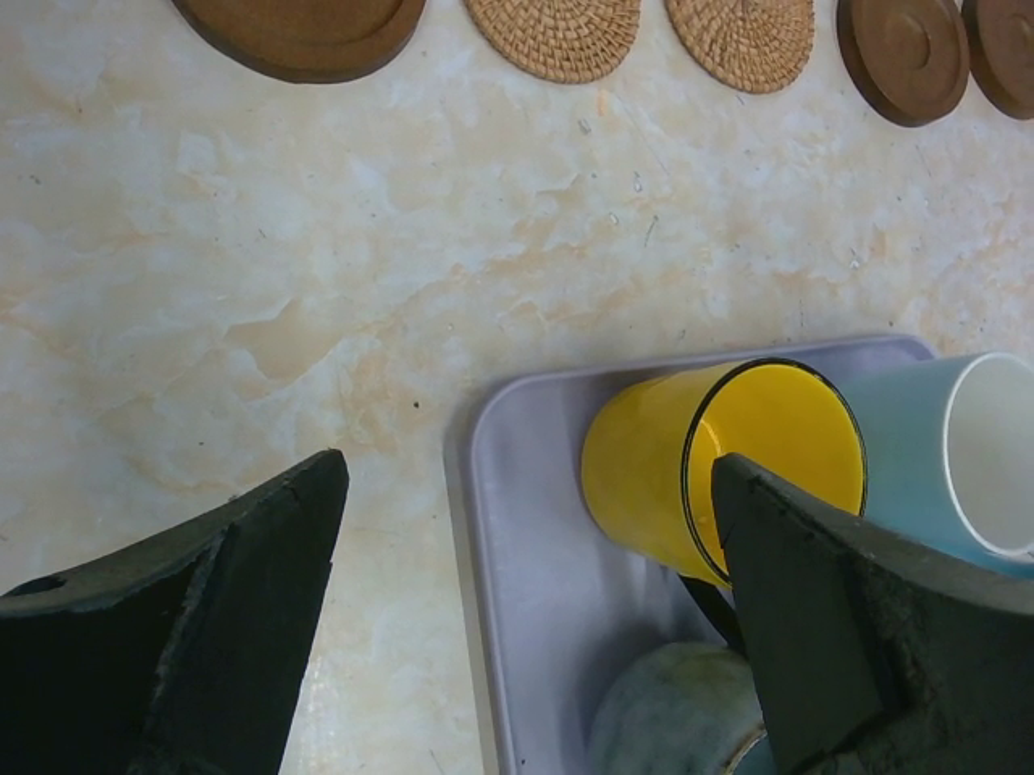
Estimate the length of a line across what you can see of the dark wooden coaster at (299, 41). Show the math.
True span: about 7.9 cm
Edges: (207, 41), (407, 41)
Span in the image = 407 - 207 = 200 px
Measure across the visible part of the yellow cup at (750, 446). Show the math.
True span: about 11.0 cm
Edges: (603, 528), (841, 397)
Span in the image = sqrt((841 - 603)^2 + (528 - 397)^2) = 272 px
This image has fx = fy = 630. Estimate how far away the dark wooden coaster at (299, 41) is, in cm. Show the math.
Depth = focal length * true span / span in the image = 630 * 7.9 / 200 = 24.9 cm
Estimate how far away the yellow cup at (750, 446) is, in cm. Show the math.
Depth = focal length * true span / span in the image = 630 * 11.0 / 272 = 25.5 cm
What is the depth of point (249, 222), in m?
0.25
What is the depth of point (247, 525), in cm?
10.0
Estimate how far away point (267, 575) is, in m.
0.11
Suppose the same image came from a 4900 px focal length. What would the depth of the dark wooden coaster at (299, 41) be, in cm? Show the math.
Depth = focal length * true span / span in the image = 4900 * 7.9 / 200 = 193.6 cm
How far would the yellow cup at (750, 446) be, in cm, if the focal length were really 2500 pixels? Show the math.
Depth = focal length * true span / span in the image = 2500 * 11.0 / 272 = 101.1 cm
